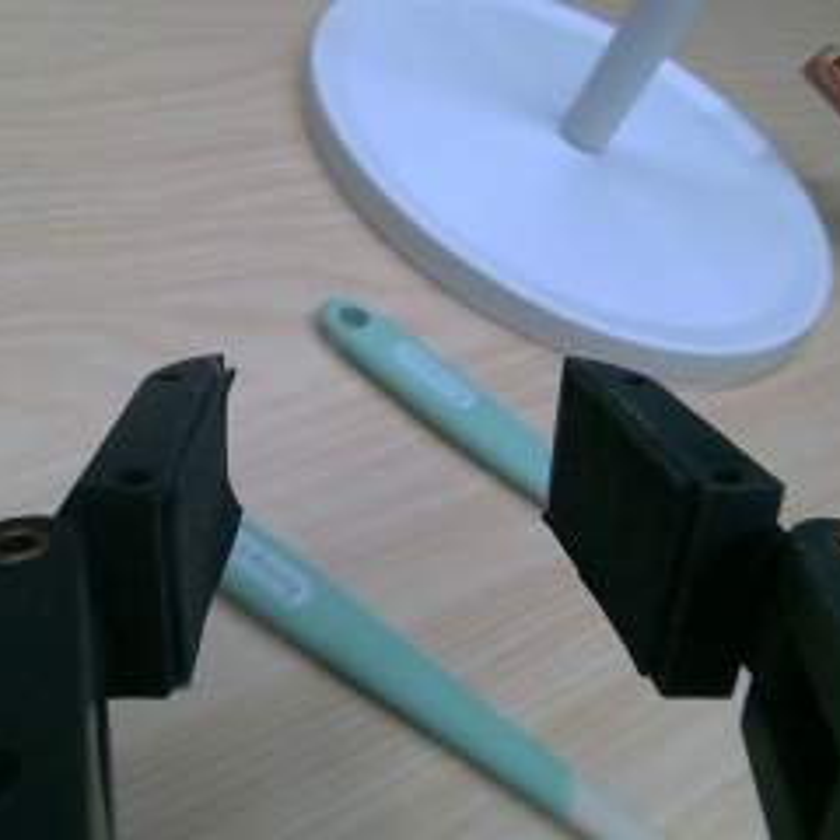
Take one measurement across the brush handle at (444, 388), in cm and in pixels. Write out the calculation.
True size ≈ 1.6 cm
Edge pixels: (421, 419), (457, 372)
Size in the image = √((457 - 421)² + (419 - 372)²) = 59 px
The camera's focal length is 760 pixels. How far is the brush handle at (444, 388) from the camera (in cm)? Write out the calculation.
Depth = focal length × true size / size in the image = 760 × 1.6 / 59 = 20.6 cm
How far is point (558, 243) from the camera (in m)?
0.238
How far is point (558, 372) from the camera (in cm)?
22.0
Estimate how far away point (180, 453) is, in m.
0.084
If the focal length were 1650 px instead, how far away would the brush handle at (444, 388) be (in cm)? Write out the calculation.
Depth = focal length × true size / size in the image = 1650 × 1.6 / 59 = 44.7 cm
